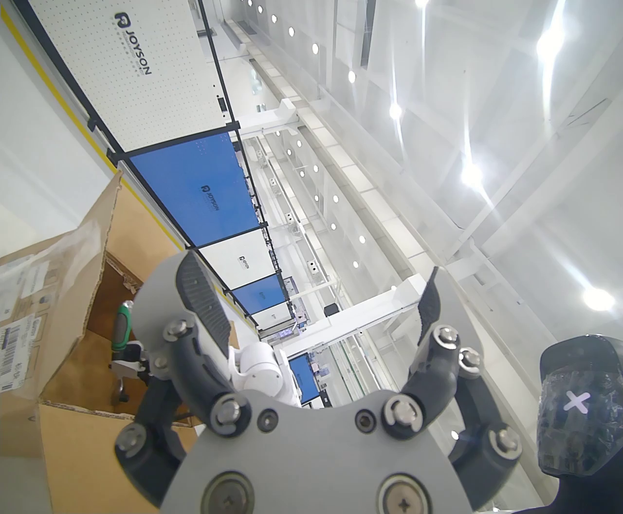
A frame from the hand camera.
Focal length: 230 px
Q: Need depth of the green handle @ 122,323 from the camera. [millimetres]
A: 373 mm
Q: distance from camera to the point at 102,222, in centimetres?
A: 21.3 cm
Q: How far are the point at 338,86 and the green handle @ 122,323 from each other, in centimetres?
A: 803.8 cm
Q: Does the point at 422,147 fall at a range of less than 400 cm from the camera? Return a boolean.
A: false
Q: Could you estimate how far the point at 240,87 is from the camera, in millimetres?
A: 7698 mm
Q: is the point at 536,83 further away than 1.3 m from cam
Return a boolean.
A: true
